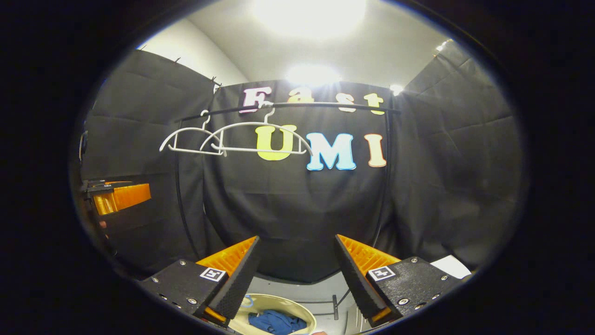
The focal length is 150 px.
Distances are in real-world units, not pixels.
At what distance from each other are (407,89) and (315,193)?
1.252 m

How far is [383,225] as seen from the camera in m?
0.958

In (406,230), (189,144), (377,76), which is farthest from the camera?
(377,76)

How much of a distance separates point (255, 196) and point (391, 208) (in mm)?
998

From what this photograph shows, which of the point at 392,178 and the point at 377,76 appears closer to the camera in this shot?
the point at 392,178

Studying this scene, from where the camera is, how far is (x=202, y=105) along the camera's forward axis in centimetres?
104.5

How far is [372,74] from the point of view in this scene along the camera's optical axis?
6.381ft

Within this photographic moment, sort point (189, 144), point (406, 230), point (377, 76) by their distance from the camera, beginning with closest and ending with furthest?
point (406, 230)
point (189, 144)
point (377, 76)

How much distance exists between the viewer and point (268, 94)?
1.123 m

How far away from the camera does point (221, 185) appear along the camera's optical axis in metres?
1.010

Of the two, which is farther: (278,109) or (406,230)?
(278,109)

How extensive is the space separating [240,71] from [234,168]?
7.901ft

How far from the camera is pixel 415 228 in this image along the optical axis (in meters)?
0.629

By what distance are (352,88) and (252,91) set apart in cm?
92.0

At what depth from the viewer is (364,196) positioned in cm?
99.5

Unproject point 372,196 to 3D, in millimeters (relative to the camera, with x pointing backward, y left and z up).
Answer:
(-997, -546, -215)

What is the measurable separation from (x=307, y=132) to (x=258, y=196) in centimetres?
62.1

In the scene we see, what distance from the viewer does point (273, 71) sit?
2189 millimetres

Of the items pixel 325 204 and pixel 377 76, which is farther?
pixel 377 76

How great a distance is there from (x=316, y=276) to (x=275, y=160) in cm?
111.4

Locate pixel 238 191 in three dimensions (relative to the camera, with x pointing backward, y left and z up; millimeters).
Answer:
(-996, 426, -166)

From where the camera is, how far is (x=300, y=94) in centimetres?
112.2

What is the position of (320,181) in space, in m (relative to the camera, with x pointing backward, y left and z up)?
(-1.004, -0.151, -0.079)
